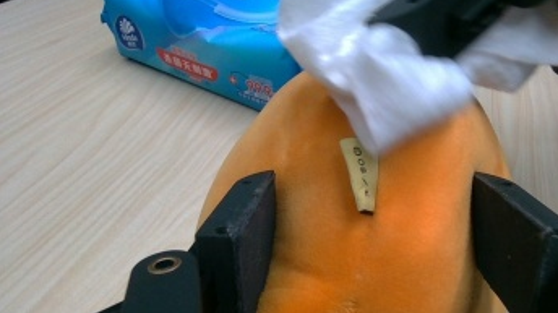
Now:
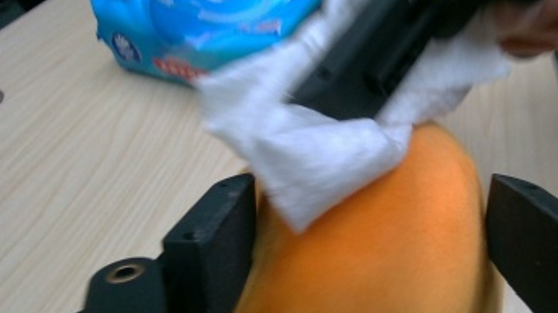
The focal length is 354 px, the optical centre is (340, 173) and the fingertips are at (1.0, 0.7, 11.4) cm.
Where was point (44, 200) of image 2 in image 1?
out of view
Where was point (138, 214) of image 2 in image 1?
[105, 212]
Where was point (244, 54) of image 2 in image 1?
[257, 52]
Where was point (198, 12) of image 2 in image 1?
[215, 4]
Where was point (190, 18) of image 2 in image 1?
[205, 9]
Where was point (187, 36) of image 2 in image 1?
[199, 27]
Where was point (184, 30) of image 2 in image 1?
[196, 20]
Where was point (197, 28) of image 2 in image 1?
[210, 20]
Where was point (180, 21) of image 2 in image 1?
[194, 11]
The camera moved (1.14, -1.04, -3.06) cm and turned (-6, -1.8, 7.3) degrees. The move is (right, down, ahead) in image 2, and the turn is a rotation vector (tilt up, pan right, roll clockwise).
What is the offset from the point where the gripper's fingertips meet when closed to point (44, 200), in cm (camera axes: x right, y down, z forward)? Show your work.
Same point in image 1: out of view, so can't triangulate
Estimated depth ≈ 24.9 cm
Right of the camera ≈ -21.1 cm
Down from the camera ≈ 1.9 cm
Offset = (right, down, depth) − fingertips = (-21.1, 1.9, 24.9) − (1.0, 0.7, 11.4) = (-22.1, 1.2, 13.5) cm
Would closing now pinch that exact spot? no
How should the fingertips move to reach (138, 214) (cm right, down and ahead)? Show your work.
Same point in image 1: (105, 212)
Lens distortion: small
Corrected for the turn = (105, 212) rotated by (6, 1.8, -7.3) degrees = (127, 202)
Disparity in y = 202 − 214 = -12 px
Pixels from centre = 202 − 173 = 29 px
Depth = (focal length × move down − pixels from centre × move ahead) ÷ disparity = (354 × (-1.04) − 29 × (-3.06)) ÷ (-12) = (-368.16 − (-88.74)) ÷ (-12) = -279.42 ÷ (-12) = 23.3 cm
Right of the camera ≈ -13.5 cm
Down from the camera ≈ 2.7 cm
Offset = (right, down, depth) − fingertips = (-13.5, 2.7, 23.3) − (1.0, 0.7, 11.4) = (-14.5, 2.0, 11.9) cm
Would closing now pinch that exact spot? no
